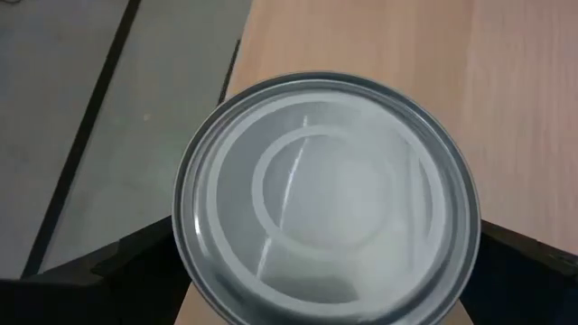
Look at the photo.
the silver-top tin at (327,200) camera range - 3.3 inches
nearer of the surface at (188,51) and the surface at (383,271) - the surface at (383,271)
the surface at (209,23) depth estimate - 51.8 inches
